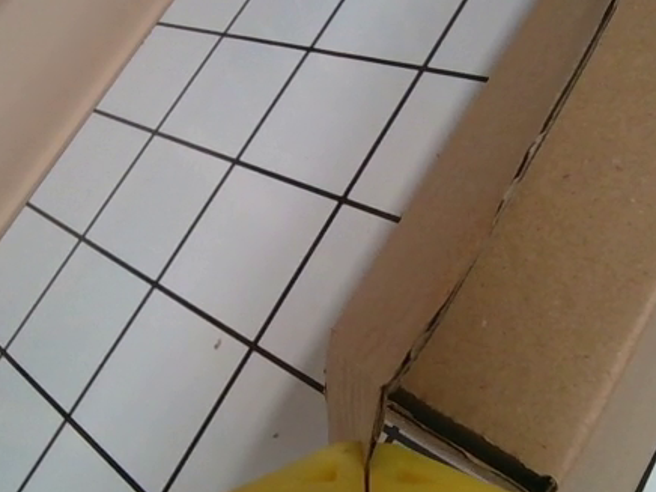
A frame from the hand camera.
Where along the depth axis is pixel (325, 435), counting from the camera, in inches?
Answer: 11.5 in
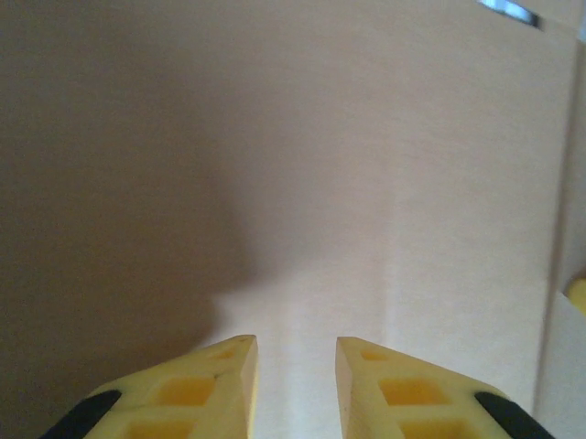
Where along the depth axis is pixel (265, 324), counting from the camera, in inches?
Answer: 4.5 in
